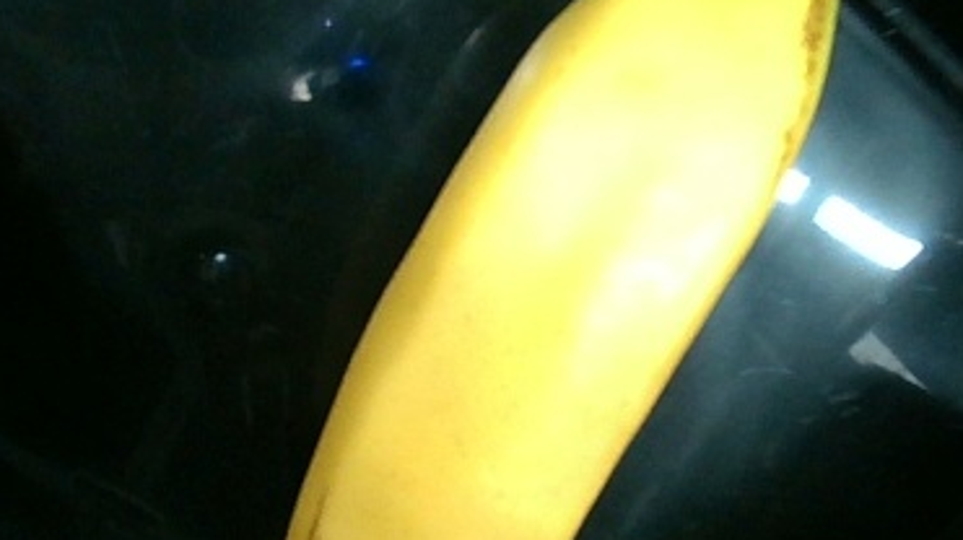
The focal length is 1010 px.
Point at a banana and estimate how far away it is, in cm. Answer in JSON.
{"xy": [603, 206], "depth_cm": 11.1}
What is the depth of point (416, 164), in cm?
18.0
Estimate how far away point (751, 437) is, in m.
0.202
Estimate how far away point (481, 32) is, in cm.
17.3
